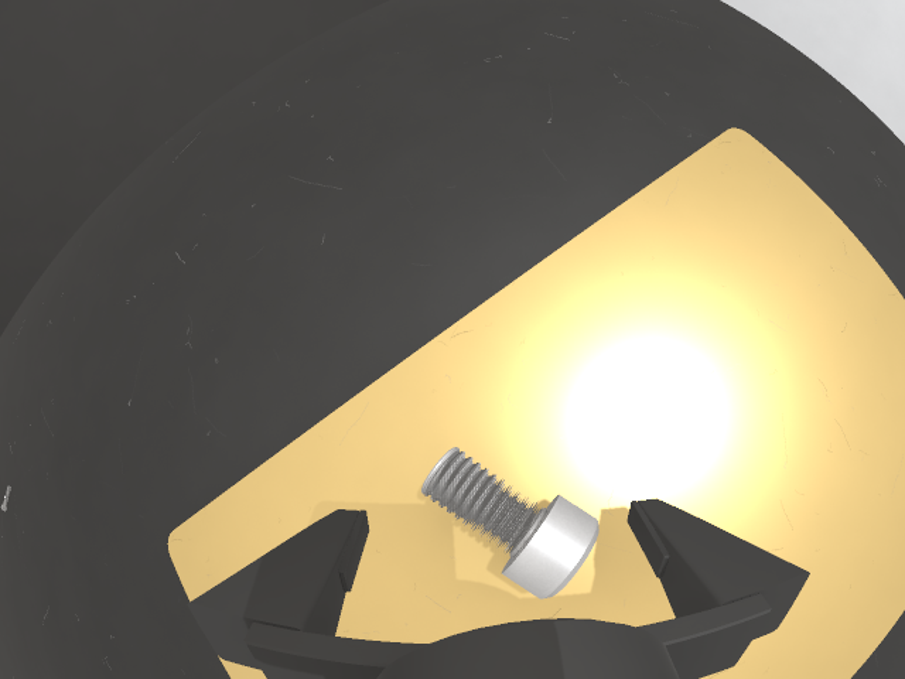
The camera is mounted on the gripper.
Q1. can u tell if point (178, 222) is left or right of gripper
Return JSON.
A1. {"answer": "left"}

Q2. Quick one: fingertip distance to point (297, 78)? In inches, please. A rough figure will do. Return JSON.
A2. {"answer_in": 13}

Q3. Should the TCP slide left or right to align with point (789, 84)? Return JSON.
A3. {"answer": "right"}

